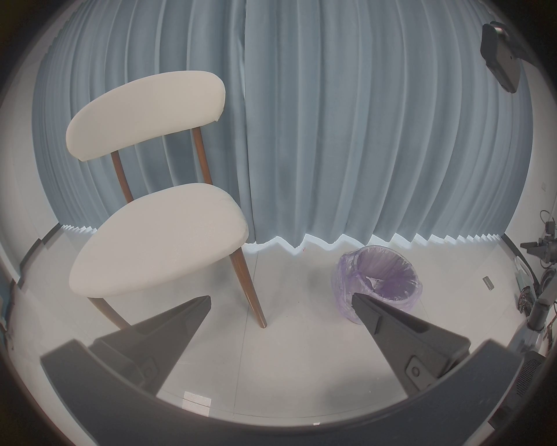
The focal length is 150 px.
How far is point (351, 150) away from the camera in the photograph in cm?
52.0

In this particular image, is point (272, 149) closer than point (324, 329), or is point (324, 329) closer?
point (324, 329)

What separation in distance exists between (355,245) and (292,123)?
0.707m

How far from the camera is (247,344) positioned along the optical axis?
42.6 cm

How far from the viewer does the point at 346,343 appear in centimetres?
41.4

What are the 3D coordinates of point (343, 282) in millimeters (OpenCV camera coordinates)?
(196, 179, 414)

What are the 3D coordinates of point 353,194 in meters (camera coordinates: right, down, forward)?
(0.387, -0.149, 0.715)

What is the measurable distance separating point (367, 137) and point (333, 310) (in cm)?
74.0

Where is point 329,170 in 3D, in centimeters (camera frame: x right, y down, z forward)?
(22.7, -23.3, 62.3)

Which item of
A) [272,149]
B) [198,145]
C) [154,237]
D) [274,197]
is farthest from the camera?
[274,197]

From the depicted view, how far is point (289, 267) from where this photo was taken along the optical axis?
70.1 centimetres

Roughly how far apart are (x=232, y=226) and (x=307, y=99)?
0.518 metres

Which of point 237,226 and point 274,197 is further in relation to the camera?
point 274,197

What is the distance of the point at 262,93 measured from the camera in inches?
16.42

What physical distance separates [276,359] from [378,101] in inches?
40.31

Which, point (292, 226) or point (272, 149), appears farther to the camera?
point (292, 226)

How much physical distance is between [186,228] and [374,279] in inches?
24.88

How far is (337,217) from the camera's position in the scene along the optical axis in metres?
0.704

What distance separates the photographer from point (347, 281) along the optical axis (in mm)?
404

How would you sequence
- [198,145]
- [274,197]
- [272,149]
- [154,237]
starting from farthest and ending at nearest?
[274,197], [272,149], [198,145], [154,237]

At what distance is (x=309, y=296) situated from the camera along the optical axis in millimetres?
583

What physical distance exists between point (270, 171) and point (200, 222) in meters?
0.447

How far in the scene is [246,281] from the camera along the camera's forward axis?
315 millimetres
